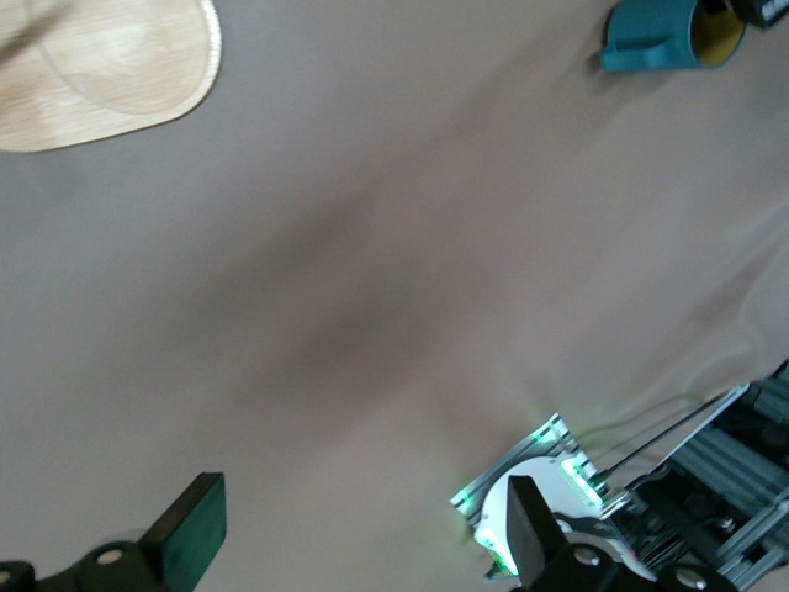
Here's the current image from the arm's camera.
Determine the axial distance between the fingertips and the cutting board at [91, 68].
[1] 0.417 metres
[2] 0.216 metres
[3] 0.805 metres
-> [2] 0.216 metres
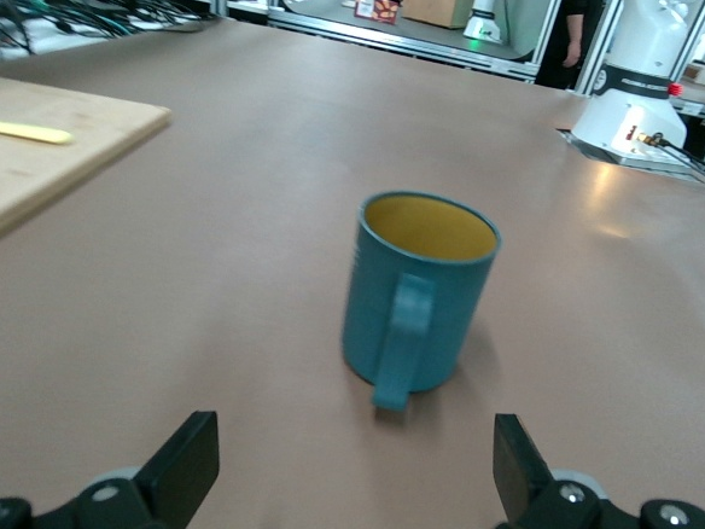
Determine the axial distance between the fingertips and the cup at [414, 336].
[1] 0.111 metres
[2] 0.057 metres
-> [2] 0.057 metres
